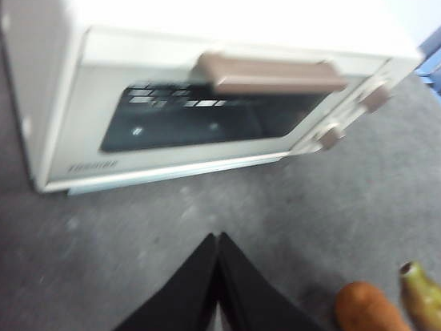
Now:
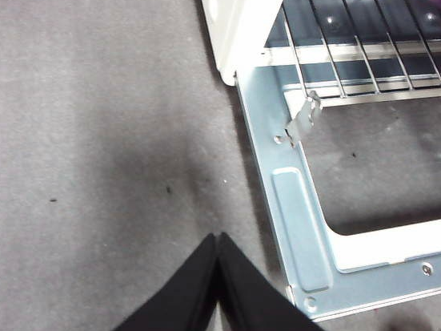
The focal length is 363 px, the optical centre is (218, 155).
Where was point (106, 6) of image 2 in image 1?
out of view
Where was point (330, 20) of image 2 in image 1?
[135, 131]
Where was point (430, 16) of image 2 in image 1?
[213, 126]
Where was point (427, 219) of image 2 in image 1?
hidden
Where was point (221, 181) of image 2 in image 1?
[36, 280]
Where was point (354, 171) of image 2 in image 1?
[158, 252]
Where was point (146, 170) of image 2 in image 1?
out of view
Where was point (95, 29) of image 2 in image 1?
out of view
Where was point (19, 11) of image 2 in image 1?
out of view
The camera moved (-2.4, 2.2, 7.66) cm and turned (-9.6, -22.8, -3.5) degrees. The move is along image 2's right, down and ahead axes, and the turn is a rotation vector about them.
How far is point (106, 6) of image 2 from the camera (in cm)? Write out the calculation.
Match in image 1: out of view, so can't triangulate
Depth by eye ≈ 30.8 cm
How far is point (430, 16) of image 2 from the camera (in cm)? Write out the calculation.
Match in image 1: (213, 126)
Lens distortion: small
With the camera's turn undone = (213, 126) rotated by (9.6, 22.8, 3.5) degrees = (371, 62)
Parallax in x = 371 − 430 = -59 px
Pixels from centre = 371 − 218 = 153 px
Depth = (focal length × move right − pixels from centre × move ahead) ÷ parallax = (363 × (-2.4) − 153 × 7.66) ÷ (-59) = (-871.2 − 1171.98) ÷ (-59) = -2043.18 ÷ (-59) = 34.6 cm
